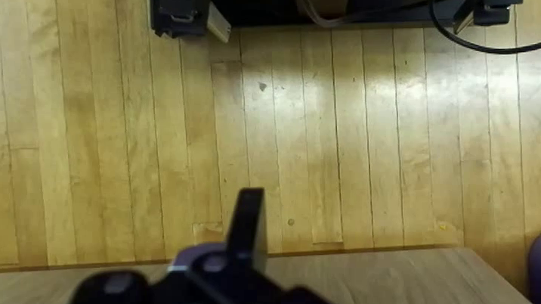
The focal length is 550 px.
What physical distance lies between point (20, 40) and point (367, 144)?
2.243 ft

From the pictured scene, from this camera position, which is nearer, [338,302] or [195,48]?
[338,302]

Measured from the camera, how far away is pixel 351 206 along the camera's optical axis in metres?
1.056

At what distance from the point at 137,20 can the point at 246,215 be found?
988 millimetres

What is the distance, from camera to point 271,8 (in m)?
0.962

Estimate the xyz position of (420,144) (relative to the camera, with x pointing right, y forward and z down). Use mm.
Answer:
(287, 1039, -15)

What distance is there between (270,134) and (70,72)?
1.298 feet

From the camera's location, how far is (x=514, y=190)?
102.9cm

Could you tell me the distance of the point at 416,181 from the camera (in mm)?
1043

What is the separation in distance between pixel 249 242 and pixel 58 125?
1.037 meters

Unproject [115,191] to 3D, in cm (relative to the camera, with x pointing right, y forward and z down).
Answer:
(-29.5, 108.4, 7.6)

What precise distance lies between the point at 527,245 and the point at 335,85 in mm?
480

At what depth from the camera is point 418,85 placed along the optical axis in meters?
1.033

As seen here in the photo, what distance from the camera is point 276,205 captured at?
1066 millimetres

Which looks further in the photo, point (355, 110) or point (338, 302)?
point (355, 110)

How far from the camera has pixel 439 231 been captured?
3.430 ft

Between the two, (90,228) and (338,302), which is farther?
(90,228)

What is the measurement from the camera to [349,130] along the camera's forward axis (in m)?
1.048

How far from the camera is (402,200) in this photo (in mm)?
1048

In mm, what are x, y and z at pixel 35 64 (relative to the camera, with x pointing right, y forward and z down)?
(-441, 1081, -165)

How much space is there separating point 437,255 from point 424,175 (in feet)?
0.510
